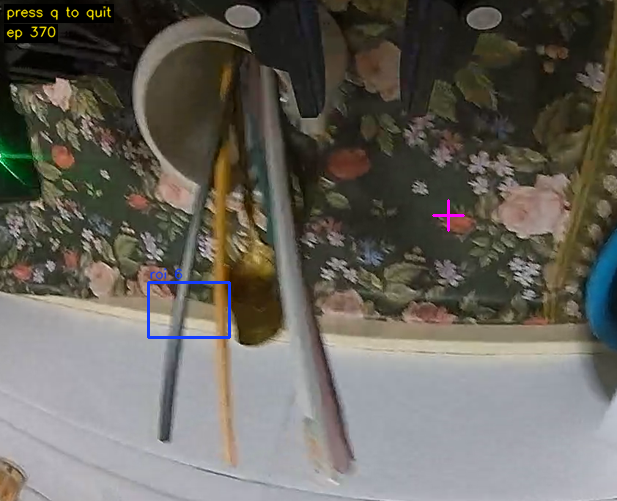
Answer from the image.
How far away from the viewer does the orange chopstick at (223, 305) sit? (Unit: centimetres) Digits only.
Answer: 19.6
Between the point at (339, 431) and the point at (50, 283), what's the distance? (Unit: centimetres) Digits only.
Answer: 42.2
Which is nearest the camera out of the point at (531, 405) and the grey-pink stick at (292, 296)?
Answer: grey-pink stick at (292, 296)
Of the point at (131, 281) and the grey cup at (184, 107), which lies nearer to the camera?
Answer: grey cup at (184, 107)
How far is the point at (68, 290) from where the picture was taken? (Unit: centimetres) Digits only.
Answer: 44.3
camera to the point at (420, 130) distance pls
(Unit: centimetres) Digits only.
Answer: 26.5
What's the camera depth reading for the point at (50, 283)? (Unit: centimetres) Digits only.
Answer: 43.9
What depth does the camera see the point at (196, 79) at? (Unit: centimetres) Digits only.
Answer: 21.6
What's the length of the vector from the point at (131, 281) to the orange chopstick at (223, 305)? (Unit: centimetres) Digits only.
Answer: 27.9
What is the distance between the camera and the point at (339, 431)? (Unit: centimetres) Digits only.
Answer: 13.8
